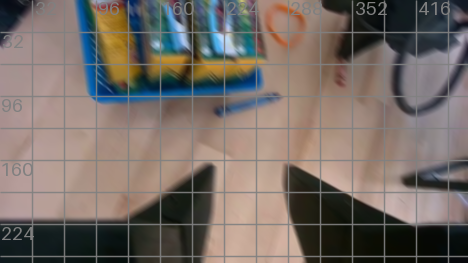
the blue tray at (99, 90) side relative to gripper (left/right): left
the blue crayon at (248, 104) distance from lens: 29 cm
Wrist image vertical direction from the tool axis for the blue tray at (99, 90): up
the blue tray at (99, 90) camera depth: 19 cm
